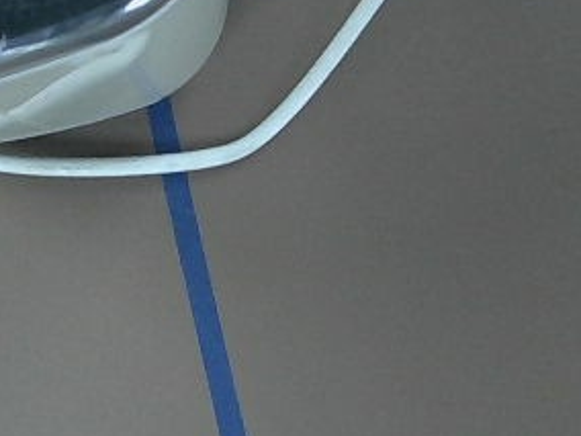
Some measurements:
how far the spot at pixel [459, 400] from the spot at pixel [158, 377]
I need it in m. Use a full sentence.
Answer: The spot at pixel [158, 377] lies at a distance from the spot at pixel [459, 400] of about 0.118 metres.
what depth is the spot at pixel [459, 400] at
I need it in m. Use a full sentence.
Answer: The spot at pixel [459, 400] appears at a camera distance of 0.391 metres.
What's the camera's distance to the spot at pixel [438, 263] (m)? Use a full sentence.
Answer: The camera sees the spot at pixel [438, 263] at a depth of 0.388 metres.
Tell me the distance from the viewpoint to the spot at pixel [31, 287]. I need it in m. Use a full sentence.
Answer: From the look of it, the spot at pixel [31, 287] is 0.378 metres from the camera.
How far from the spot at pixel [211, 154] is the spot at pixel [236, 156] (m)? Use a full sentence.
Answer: The estimated distance from the spot at pixel [211, 154] to the spot at pixel [236, 156] is 0.010 metres.
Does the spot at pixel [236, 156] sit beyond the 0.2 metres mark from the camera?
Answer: yes
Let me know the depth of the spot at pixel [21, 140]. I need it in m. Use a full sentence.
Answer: From the lens, the spot at pixel [21, 140] is about 0.372 metres away.
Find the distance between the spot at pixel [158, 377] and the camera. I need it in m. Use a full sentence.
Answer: In camera coordinates, the spot at pixel [158, 377] has a depth of 0.383 metres.
